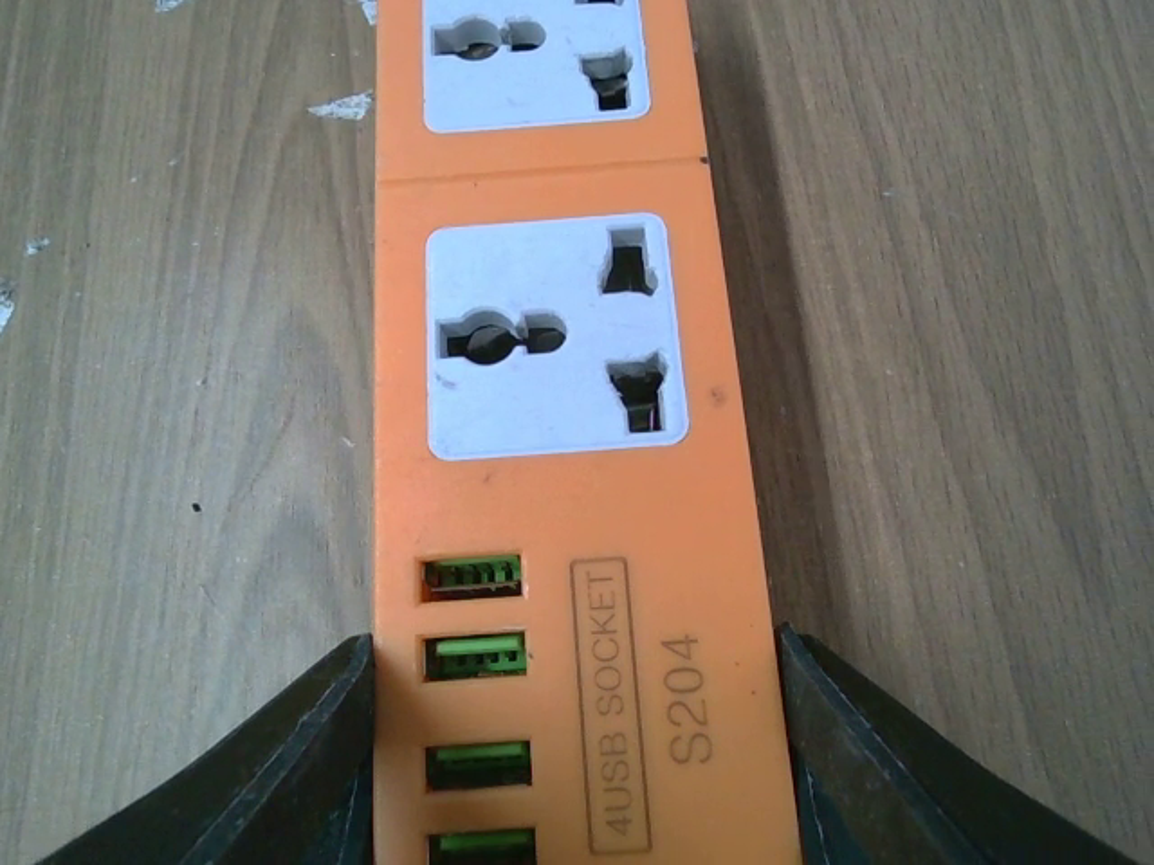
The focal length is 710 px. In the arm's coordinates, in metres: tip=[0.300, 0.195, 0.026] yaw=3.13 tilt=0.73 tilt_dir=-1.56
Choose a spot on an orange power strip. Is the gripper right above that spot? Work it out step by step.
Orange power strip: pixel (579, 710)
Spot straight below the gripper: (583, 677)
Offset right in the picture: about 0.000 m
Offset up in the picture: about -0.003 m
Picture right, in the arm's axes = (cos(yaw), sin(yaw)) = (cos(3.13), sin(3.13)) = (-1.000, 0.012)
Picture up, in the arm's axes = (-sin(yaw), cos(yaw)) = (-0.012, -1.000)
Move = offset right * picture right + offset up * picture up = 0.000 * (-1.000, 0.012) + (-0.003) * (-0.012, -1.000) = (0.000, 0.003) m
New position = tip + move = (0.300, 0.195) + (0.000, 0.003) = (0.300, 0.198) m
Length of the move = sqrt(0.000^2 + 0.003^2) = 0.003 m
Lined up (within 0.02 m)? 0.003 < 0.02, so yes
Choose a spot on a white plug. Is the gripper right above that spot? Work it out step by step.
White plug: pixel (554, 343)
Spot straight below the gripper: (583, 677)
Offset right in the picture: about -0.004 m
Offset up in the picture: about 0.046 m
Picture right, in the arm's axes = (cos(yaw), sin(yaw)) = (cos(3.13), sin(3.13)) = (-1.000, 0.012)
Picture up, in the arm's axes = (-sin(yaw), cos(yaw)) = (-0.012, -1.000)
Move = offset right * picture right + offset up * picture up = -0.004 * (-1.000, 0.012) + 0.046 * (-0.012, -1.000) = (0.003, -0.046) m
New position = tip + move = (0.300, 0.195) + (0.003, -0.046) = (0.303, 0.149) m
Length of the move = sqrt(0.003^2 + (-0.046)^2) = 0.046 m
Lined up (within 0.02 m)? 0.046 >= 0.02, so no
